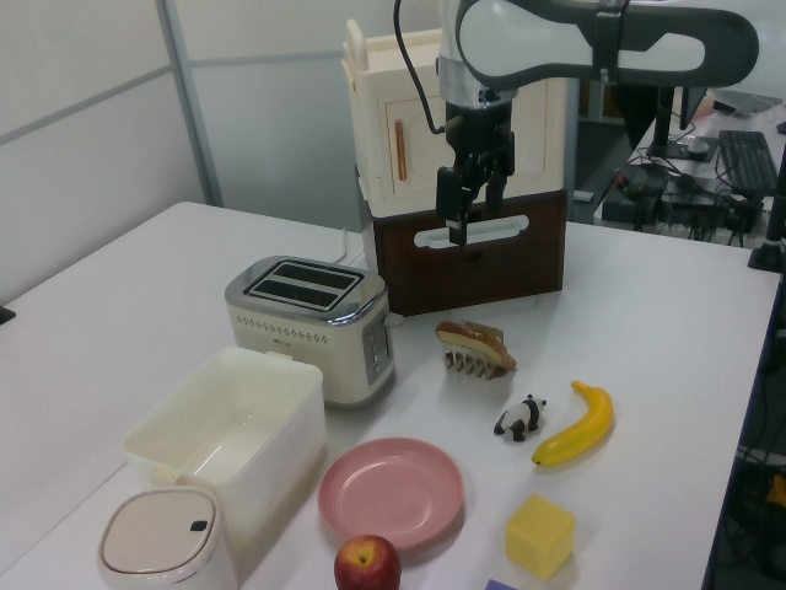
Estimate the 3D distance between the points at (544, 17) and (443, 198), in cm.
26.5
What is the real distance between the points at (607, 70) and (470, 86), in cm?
19.9
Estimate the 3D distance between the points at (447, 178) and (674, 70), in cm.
29.6
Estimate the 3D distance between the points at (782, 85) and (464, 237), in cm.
38.8
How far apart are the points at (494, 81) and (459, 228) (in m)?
0.231
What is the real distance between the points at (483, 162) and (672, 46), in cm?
31.1
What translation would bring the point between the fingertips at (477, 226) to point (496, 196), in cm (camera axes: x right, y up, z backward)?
2.6, 4.0, -1.2
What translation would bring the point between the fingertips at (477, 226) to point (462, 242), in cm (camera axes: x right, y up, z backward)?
-2.2, -2.3, 3.8
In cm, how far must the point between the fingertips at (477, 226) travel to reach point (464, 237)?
5.1
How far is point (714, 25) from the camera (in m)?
0.579
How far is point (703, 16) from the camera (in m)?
0.581
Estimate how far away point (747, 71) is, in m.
0.593
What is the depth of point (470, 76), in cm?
79.6
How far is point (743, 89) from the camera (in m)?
0.612
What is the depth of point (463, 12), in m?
0.677
